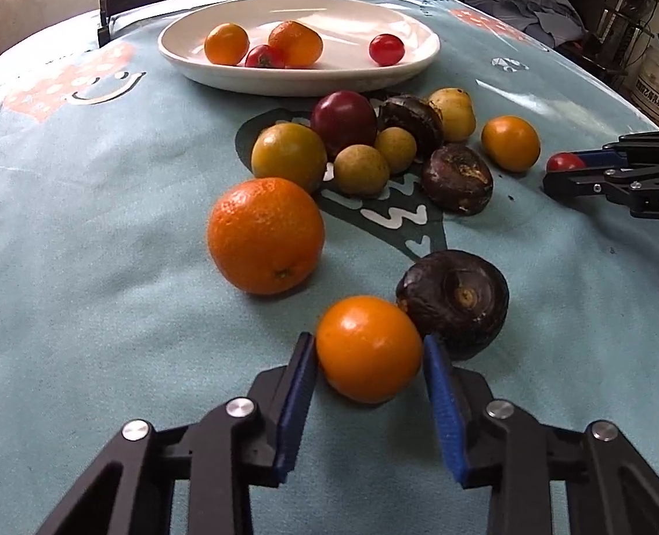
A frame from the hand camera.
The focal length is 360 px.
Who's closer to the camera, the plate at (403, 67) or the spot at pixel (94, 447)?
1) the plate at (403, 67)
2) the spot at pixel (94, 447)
2) the spot at pixel (94, 447)
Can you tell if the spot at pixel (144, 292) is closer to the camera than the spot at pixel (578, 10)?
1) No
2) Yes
2) Yes
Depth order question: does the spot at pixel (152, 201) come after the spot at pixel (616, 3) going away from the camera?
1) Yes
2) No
2) No
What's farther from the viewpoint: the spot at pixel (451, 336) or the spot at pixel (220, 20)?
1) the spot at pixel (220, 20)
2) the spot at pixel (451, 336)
1) the spot at pixel (220, 20)
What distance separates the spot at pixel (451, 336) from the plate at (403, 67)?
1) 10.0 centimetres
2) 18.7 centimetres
2) 18.7 centimetres
